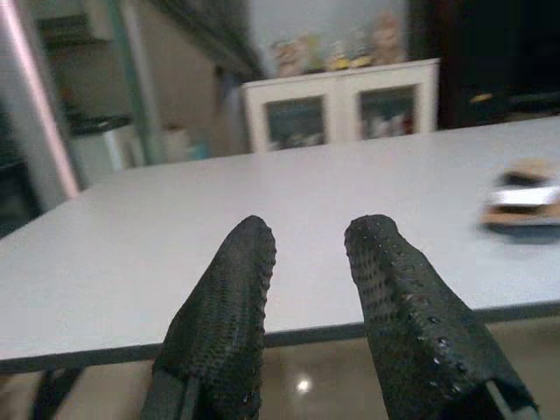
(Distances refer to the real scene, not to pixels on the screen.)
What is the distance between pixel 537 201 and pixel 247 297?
413mm

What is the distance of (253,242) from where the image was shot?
0.086m

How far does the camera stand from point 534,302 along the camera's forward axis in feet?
0.857

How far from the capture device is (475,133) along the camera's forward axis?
79.8 centimetres

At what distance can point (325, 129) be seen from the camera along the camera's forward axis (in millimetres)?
1333

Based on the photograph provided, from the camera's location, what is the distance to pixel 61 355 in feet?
0.942

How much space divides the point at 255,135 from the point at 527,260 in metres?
1.099

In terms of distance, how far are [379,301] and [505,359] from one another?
2.4 centimetres

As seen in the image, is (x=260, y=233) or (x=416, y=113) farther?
(x=416, y=113)

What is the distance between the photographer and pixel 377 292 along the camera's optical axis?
77mm

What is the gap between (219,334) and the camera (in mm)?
59

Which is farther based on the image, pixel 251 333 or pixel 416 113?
pixel 416 113

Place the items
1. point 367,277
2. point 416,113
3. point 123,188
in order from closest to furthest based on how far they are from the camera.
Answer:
point 367,277 < point 123,188 < point 416,113

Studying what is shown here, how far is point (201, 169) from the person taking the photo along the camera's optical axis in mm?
802

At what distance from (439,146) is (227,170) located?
44.5cm

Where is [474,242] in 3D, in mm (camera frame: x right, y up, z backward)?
(191, -34, -350)

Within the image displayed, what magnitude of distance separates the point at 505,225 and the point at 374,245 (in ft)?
1.160

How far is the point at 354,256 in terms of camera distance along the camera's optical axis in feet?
0.321

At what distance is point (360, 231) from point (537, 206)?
36.7 cm

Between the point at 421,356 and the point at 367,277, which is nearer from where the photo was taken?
the point at 421,356

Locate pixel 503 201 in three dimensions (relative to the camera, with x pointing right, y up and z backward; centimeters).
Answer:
(24.7, 0.8, -39.4)

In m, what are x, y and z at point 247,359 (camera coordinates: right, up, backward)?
(-0.006, -0.026, -0.060)

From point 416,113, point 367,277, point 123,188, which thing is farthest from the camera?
point 416,113
